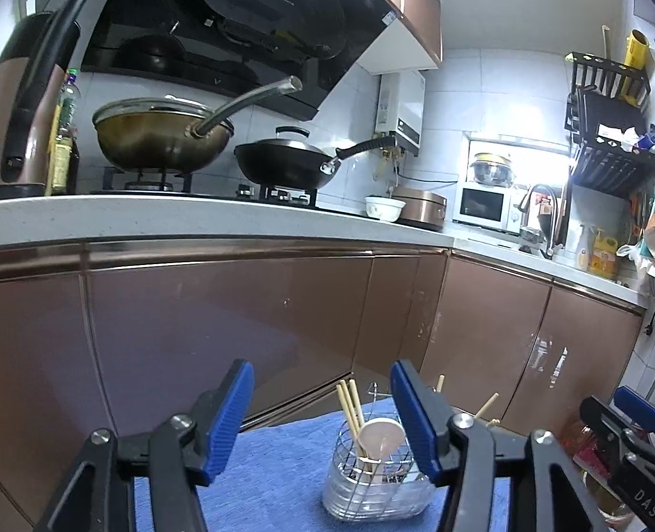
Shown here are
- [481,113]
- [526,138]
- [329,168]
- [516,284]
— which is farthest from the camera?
[481,113]

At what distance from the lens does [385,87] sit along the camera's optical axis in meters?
1.359

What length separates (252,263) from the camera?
0.406 meters

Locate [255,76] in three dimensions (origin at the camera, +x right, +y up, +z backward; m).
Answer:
(-0.229, 0.626, -0.785)

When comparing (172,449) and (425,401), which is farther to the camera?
(425,401)

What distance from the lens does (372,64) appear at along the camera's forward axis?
122.9cm

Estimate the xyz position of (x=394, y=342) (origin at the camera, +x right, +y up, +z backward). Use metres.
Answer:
(0.212, -0.238, -0.876)

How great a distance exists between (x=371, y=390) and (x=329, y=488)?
24.04 inches

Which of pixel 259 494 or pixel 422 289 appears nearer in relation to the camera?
pixel 259 494

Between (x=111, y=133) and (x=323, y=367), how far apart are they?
652 millimetres

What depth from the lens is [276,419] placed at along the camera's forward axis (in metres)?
0.502

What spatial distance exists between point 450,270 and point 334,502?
1.009 m

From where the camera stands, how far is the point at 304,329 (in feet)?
1.737

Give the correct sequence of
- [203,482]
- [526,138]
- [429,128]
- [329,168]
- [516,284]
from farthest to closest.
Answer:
[429,128] → [526,138] → [516,284] → [329,168] → [203,482]

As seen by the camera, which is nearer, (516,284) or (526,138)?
(516,284)

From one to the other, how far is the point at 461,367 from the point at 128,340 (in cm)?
116.7

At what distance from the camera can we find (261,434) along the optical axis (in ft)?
1.260

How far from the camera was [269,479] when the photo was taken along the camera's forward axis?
0.300 m

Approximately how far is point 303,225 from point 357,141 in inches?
43.64

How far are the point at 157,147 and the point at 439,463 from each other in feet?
1.897

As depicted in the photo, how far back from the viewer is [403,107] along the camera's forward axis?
1377mm

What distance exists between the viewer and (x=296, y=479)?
0.308m

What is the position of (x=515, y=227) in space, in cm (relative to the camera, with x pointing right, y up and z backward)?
(99.3, 22.1, -129.7)
